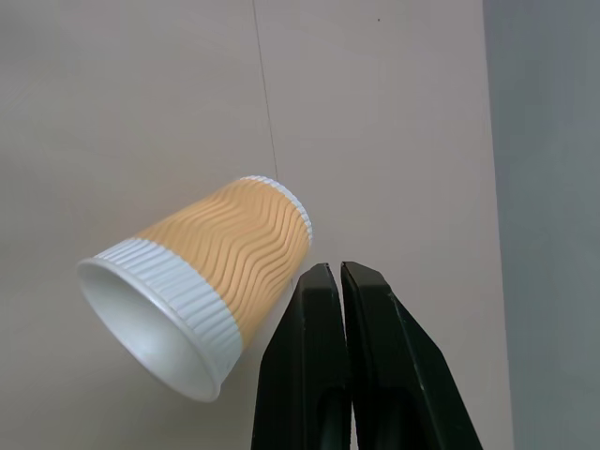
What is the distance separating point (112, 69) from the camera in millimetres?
171

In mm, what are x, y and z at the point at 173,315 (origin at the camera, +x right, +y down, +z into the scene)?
(-36, 27, 110)

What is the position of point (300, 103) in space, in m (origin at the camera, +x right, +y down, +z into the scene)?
(0.003, -0.088, 0.266)

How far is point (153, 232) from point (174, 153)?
7.6cm

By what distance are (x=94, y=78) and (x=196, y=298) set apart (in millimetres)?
118

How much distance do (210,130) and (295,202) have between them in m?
0.073

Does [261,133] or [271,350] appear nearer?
[271,350]

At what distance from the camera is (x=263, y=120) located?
241mm

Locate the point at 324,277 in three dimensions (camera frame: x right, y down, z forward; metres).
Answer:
(0.007, 0.012, 0.085)

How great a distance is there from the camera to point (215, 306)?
0.400 ft

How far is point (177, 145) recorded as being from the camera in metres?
0.196

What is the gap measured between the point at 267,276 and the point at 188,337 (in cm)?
4.5

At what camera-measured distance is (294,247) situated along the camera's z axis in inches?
6.81

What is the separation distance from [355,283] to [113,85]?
0.511ft

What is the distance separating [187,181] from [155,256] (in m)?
0.088

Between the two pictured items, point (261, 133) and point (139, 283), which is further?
point (261, 133)

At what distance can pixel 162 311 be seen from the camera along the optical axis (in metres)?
0.111

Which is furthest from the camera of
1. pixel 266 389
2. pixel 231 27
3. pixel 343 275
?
pixel 231 27

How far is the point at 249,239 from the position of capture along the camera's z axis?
0.148 m

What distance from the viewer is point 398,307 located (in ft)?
0.240

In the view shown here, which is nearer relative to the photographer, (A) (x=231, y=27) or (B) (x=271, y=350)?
(B) (x=271, y=350)

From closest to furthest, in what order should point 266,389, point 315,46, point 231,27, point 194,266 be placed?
point 266,389
point 194,266
point 231,27
point 315,46

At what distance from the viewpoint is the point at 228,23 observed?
22.0cm
